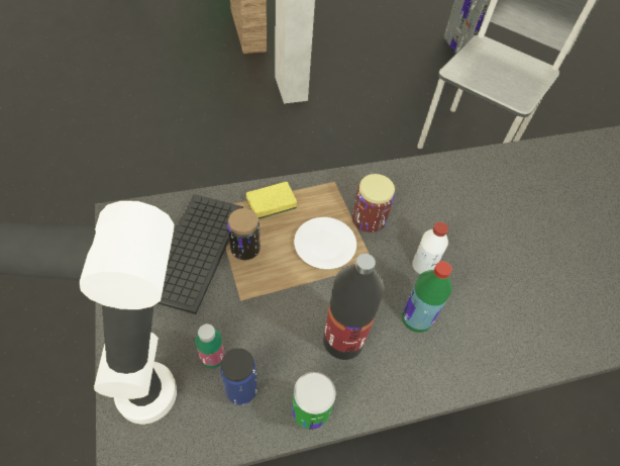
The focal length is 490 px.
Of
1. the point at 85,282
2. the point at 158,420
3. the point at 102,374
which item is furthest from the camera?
the point at 158,420

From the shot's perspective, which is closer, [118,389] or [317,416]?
[118,389]

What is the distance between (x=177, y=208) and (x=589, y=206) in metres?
1.071

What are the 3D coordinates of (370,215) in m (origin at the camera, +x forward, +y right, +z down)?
(1.156, 0.141, -0.040)

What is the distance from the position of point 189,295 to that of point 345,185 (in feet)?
1.630

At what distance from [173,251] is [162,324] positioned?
0.175 meters

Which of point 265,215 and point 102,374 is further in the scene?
point 265,215

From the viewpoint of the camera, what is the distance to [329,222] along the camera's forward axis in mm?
1209

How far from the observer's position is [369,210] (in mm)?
1143

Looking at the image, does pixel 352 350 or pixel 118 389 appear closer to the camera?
pixel 118 389

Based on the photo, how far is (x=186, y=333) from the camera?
1035mm

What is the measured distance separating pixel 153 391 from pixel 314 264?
43.5 centimetres

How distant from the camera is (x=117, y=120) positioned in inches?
100.99

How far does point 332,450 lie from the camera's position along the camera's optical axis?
66.89 inches

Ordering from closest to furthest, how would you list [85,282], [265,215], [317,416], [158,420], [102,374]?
1. [85,282]
2. [102,374]
3. [317,416]
4. [158,420]
5. [265,215]

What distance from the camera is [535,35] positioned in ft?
7.352

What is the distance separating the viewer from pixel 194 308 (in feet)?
3.455

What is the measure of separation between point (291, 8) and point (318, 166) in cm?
73.9

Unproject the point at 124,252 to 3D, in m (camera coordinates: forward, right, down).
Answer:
(0.511, -0.192, 0.020)

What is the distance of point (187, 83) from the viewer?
2771mm

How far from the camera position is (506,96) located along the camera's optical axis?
7.029 feet

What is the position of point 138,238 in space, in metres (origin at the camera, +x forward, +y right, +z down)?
(0.527, -0.183, 0.005)

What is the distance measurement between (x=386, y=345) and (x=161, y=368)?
45.8 cm
